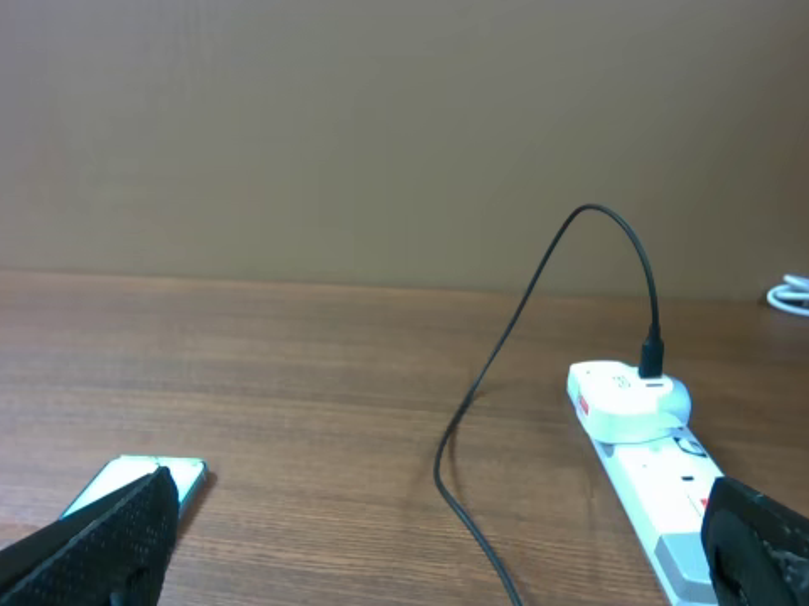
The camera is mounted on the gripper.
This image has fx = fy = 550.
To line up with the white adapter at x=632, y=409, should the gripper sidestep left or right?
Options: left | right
right
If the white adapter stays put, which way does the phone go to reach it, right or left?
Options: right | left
right
